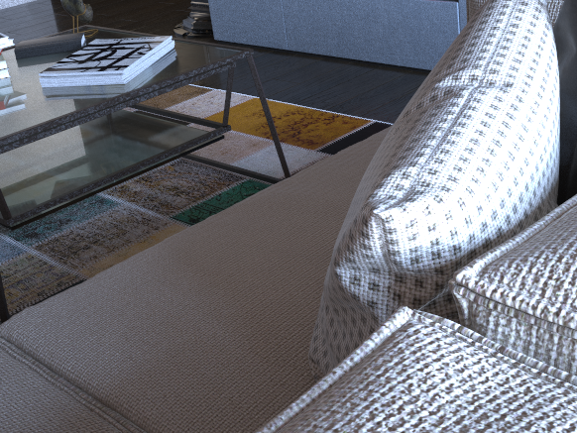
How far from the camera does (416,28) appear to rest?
3126mm

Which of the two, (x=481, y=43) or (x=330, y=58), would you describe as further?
(x=330, y=58)

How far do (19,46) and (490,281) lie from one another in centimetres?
208

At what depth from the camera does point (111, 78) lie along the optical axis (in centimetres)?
204

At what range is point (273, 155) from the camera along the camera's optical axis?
2.61 metres

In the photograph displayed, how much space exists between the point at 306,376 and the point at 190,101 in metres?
2.34

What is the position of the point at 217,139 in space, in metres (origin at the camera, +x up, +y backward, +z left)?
(0.20, -2.25, 0.18)

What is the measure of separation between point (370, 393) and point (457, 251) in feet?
0.65

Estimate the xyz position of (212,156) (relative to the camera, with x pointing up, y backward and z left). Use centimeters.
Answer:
(18, -266, 23)

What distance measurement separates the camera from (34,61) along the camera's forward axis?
2341 mm

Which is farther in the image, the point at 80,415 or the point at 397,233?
the point at 80,415

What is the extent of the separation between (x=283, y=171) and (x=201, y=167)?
0.26 m

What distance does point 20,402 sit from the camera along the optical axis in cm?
101

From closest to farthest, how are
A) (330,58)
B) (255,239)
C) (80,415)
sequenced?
(80,415)
(255,239)
(330,58)

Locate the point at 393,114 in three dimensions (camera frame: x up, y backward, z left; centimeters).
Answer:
(33, -283, -34)

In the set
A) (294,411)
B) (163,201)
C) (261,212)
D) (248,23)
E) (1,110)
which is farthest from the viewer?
(248,23)

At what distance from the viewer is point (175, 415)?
0.96 m

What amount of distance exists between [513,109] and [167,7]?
436 centimetres

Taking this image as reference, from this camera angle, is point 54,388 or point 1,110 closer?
point 54,388

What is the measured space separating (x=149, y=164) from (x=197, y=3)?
2316mm

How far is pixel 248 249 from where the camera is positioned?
48.6 inches

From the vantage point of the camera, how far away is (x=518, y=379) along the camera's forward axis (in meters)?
0.50

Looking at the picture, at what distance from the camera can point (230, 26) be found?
387 cm
